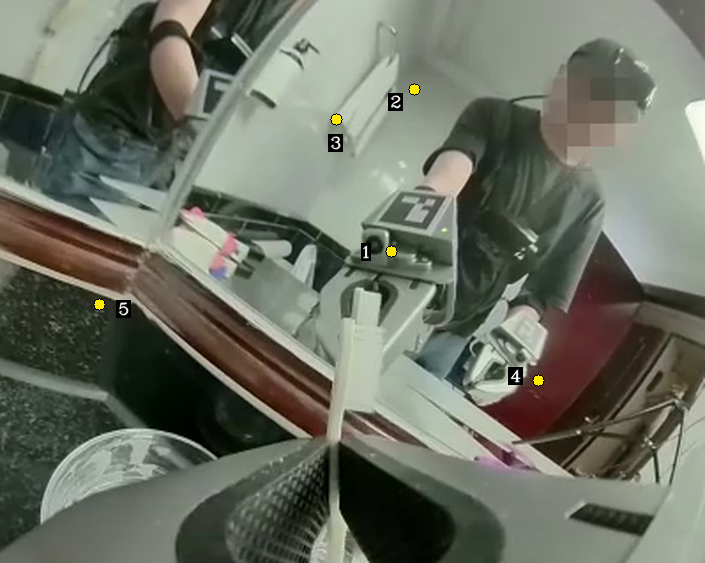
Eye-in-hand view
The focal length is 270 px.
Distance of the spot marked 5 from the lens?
approx. 0.12 m
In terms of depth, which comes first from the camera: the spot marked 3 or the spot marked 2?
the spot marked 3
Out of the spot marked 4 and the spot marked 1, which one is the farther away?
the spot marked 4
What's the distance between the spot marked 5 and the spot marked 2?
approx. 1.84 m
